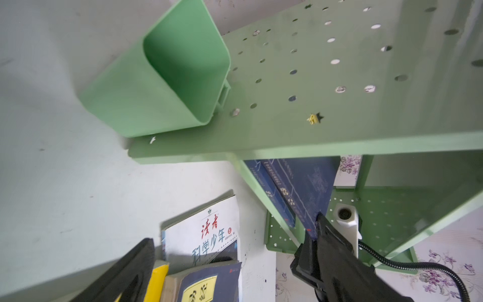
Question: tcp to the navy book at <253, 165> along the approach axis, how far
Report lengths in centimeters.
Answer: 5.9 centimetres in the pointing direction.

Question: Need to align with the navy book at <253, 165>: what's my horizontal and vertical correction (centimeters)?
Answer: 1.5 centimetres to the right and 1.3 centimetres up, then it's aligned.

